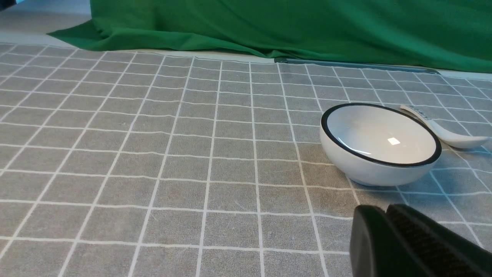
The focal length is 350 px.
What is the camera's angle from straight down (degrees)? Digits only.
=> 56
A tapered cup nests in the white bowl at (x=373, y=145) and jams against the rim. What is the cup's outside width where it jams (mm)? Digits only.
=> 105
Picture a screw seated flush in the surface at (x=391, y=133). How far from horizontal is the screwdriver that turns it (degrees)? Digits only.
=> 43
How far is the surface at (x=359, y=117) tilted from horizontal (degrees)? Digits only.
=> 52
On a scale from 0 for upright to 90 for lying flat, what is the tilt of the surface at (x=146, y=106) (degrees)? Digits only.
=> 90
